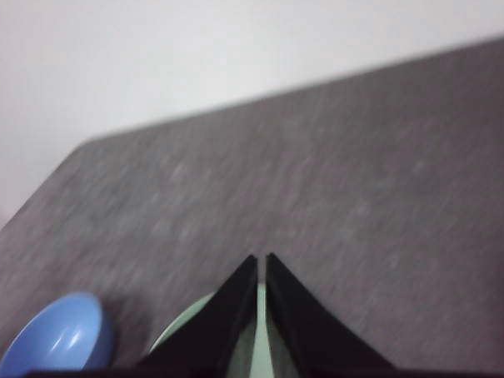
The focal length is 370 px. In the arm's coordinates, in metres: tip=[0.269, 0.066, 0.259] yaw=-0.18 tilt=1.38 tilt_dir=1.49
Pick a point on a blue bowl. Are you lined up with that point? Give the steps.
Blue bowl: at (68, 336)
Spot straight below the gripper: below the image
Error right in the image ≈ -0.356 m
Error up in the image ≈ 0.190 m
Image right, in the arm's axes = (cos(yaw), sin(yaw)) = (cos(-0.18), sin(-0.18)) = (0.984, -0.179)
Image up, in the arm's axes = (-sin(yaw), cos(yaw)) = (0.179, 0.984)
Move = error right * image right + error up * image up = -0.356 * (0.984, -0.179) + 0.190 * (0.179, 0.984) = (-0.316, 0.251) m
Goal = tip + move = (0.269, 0.066) + (-0.316, 0.251) = (-0.047, 0.317) m
Distance to move = sqrt((-0.316)^2 + 0.251^2) = 0.404 m
Lined up (within 0.02 m)? 0.404 >= 0.02, so no
